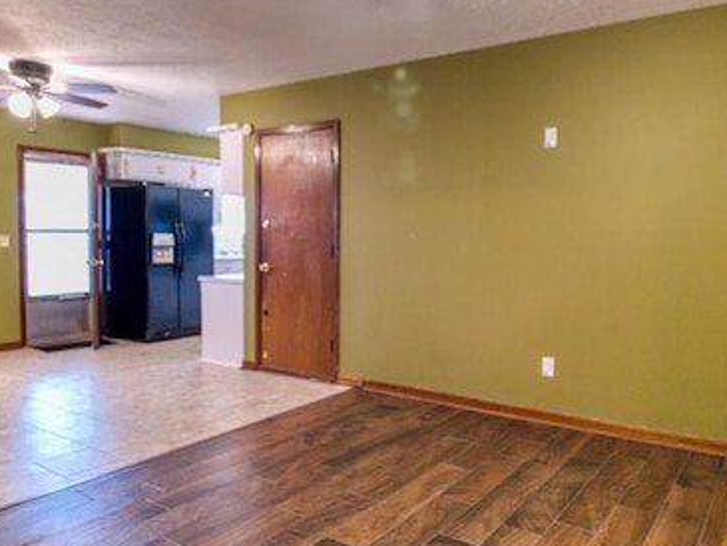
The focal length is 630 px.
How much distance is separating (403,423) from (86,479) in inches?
71.2

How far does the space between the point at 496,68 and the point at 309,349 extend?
263cm

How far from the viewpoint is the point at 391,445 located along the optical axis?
3.61 meters

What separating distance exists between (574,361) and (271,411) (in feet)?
6.60

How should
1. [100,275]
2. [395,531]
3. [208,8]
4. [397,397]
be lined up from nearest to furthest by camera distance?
[395,531] → [208,8] → [397,397] → [100,275]

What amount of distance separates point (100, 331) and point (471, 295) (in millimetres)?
4713

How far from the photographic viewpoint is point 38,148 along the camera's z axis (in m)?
6.95

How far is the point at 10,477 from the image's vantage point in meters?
3.21

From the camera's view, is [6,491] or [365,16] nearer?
[6,491]

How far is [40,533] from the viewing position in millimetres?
2623

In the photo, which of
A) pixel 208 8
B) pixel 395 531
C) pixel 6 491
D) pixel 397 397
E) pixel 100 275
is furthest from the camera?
pixel 100 275

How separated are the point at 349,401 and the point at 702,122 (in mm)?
2874

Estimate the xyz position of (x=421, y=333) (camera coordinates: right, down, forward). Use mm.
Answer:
(429, 441, 4588)

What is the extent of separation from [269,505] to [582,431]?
2007mm

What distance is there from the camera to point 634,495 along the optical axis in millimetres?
2886

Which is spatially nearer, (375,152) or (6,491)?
(6,491)

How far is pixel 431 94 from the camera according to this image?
14.7 ft

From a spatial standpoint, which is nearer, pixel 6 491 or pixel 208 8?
pixel 6 491

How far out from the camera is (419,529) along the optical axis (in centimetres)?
260

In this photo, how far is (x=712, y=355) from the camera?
11.2 feet

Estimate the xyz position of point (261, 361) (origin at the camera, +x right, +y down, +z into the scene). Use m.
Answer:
(-0.87, 0.77, 5.59)

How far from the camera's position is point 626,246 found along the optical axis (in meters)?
3.66

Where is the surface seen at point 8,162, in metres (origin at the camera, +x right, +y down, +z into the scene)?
(-3.59, -1.13, 6.70)
